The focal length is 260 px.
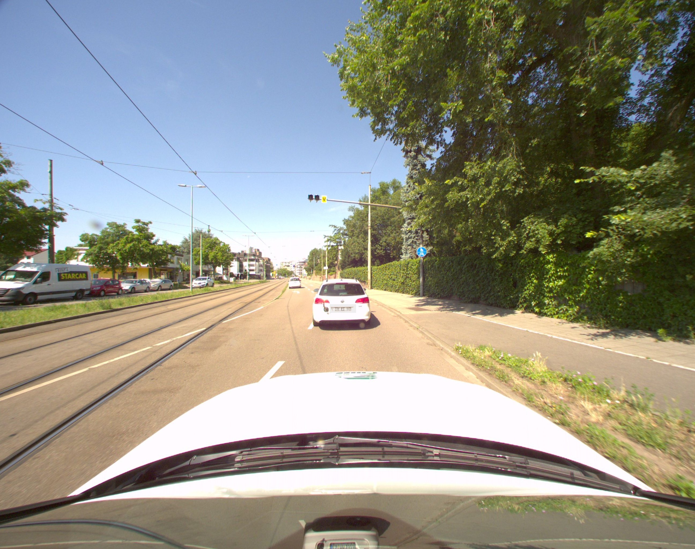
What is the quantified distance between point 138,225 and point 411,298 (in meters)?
38.6

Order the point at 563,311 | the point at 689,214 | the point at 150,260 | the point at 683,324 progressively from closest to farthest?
the point at 689,214
the point at 683,324
the point at 563,311
the point at 150,260

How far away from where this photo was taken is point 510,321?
7381 mm

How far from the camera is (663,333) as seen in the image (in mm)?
5572

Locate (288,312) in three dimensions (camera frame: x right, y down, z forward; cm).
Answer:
(-263, 160, 1077)

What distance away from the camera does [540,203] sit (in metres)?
9.23

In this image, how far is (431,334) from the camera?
6.27 m

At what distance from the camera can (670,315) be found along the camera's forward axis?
18.9 ft

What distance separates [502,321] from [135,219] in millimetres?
43508

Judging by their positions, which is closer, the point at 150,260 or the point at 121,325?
the point at 121,325

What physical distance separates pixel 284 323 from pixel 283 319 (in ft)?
2.26

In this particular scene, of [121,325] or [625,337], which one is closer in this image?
[625,337]

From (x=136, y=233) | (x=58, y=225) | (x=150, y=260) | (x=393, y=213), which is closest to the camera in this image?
(x=393, y=213)

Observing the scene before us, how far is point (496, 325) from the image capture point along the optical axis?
7012mm

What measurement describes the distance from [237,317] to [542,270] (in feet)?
35.4

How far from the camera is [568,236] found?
5.81 meters

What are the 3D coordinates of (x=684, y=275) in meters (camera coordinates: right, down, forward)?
(6.99, 0.05, 5.47)

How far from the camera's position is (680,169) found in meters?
4.85

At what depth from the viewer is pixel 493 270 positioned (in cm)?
1095

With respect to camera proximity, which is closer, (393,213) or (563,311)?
(563,311)

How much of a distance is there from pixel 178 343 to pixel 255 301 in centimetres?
926

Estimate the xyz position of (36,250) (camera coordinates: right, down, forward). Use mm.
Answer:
(-22329, -1576, 18392)

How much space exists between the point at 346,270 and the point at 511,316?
3192 centimetres
